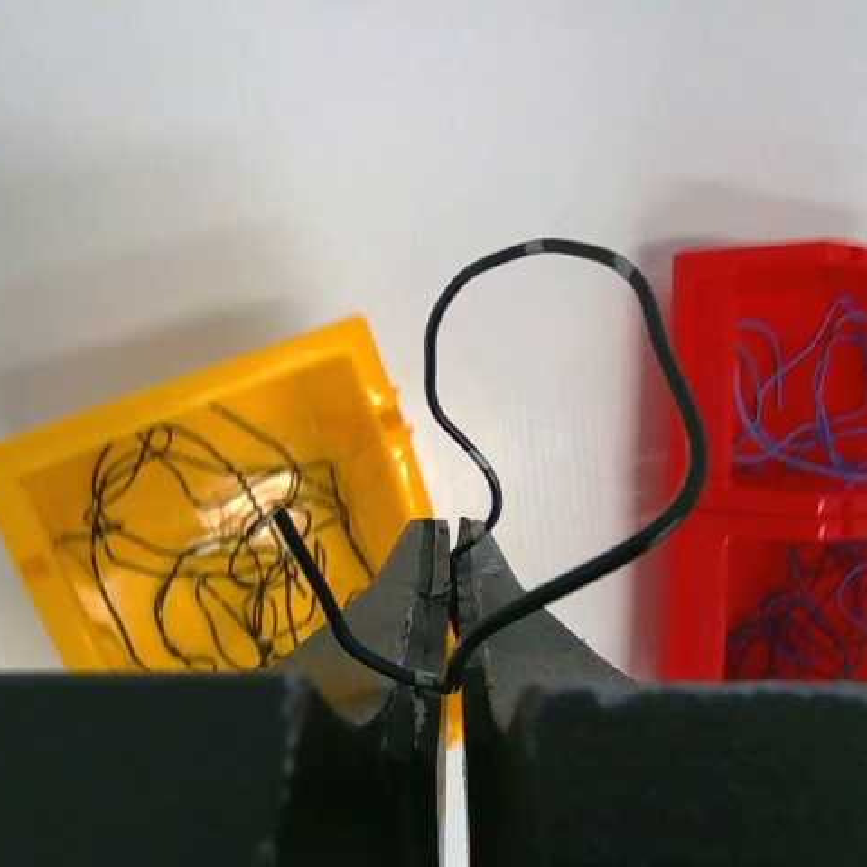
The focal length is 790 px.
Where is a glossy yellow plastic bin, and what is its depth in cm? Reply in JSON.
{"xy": [130, 492], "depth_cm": 28.4}
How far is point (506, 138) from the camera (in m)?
0.348
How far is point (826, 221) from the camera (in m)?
0.434
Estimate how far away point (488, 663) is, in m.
0.081
